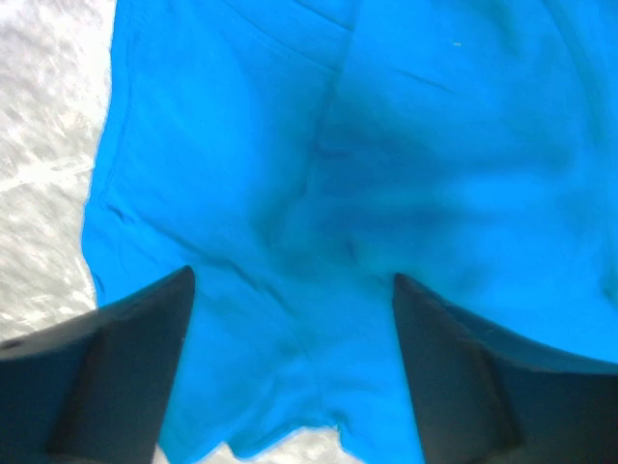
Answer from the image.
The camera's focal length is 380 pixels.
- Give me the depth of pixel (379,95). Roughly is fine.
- 17 cm
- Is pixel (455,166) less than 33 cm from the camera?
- Yes
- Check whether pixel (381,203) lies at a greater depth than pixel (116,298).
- No
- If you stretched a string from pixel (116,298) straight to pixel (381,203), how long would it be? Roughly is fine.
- 16 cm
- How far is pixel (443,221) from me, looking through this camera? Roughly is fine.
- 20 cm
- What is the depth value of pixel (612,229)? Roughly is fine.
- 20 cm
